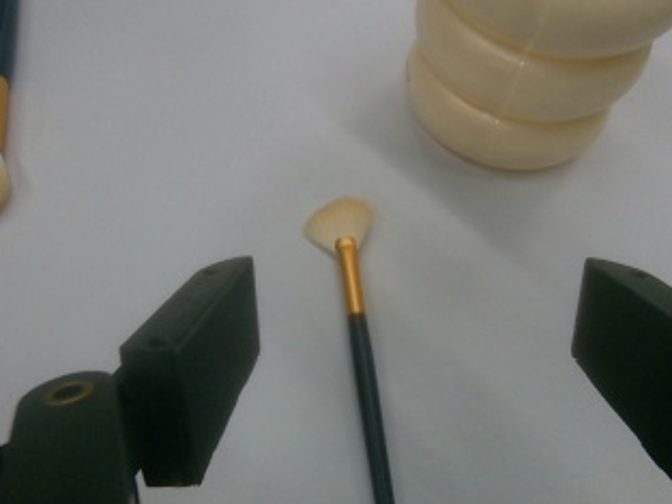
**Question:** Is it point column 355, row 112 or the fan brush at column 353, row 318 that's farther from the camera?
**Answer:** It's point column 355, row 112.

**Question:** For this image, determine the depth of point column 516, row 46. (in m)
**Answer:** I'd say 0.169 m.

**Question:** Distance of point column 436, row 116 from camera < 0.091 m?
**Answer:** No

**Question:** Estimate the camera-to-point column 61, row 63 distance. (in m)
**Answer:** Around 0.259 m.

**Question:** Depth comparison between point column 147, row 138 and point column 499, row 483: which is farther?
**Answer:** I'd go with point column 147, row 138.

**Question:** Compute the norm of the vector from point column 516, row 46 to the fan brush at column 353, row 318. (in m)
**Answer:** It comes to 0.121 m.

